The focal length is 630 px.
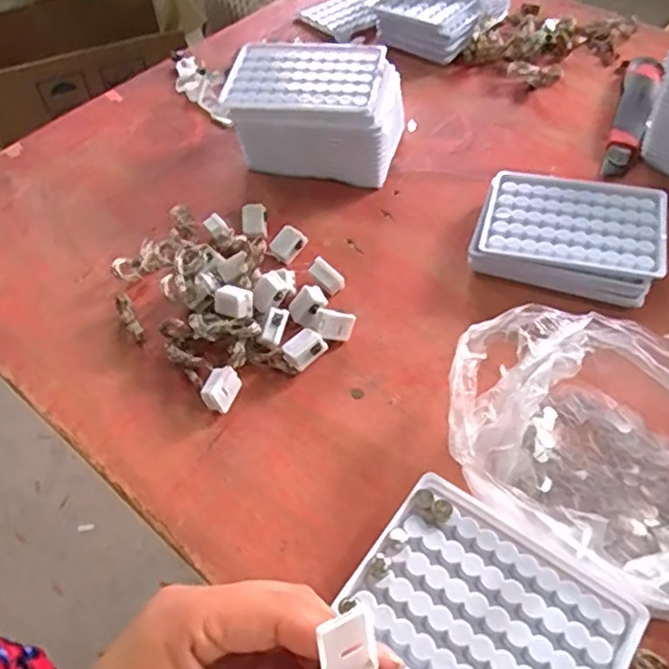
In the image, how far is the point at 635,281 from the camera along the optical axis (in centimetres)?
44.7

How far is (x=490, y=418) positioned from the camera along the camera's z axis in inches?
14.07

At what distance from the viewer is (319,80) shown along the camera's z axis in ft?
1.770

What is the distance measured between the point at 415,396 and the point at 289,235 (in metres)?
0.169

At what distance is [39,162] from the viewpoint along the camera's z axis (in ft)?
1.982

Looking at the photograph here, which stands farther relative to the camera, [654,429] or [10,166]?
[10,166]

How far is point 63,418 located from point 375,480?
21.2 cm

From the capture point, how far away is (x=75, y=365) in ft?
1.487

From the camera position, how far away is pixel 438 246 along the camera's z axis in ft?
1.669

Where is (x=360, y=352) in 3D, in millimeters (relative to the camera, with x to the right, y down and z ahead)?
(19, 12, 449)

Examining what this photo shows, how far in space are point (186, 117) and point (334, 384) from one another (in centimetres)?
35.3

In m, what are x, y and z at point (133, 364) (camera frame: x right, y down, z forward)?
(-0.141, 0.021, 0.452)

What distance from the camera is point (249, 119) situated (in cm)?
54.0

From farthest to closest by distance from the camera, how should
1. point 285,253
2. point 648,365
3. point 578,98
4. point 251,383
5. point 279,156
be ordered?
point 578,98 → point 279,156 → point 285,253 → point 251,383 → point 648,365

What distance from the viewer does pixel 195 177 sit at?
1.910 ft

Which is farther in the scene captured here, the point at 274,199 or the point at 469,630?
the point at 274,199

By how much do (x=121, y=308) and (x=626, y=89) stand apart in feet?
1.657

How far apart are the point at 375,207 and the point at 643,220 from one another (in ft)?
0.695

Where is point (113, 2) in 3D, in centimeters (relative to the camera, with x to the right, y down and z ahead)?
(-47.7, -71.9, 139.0)

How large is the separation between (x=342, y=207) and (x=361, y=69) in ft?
0.384

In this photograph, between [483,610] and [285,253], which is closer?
[483,610]

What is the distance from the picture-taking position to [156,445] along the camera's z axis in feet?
1.354

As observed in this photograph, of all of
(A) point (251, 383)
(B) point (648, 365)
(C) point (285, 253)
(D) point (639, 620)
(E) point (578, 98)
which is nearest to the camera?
(D) point (639, 620)
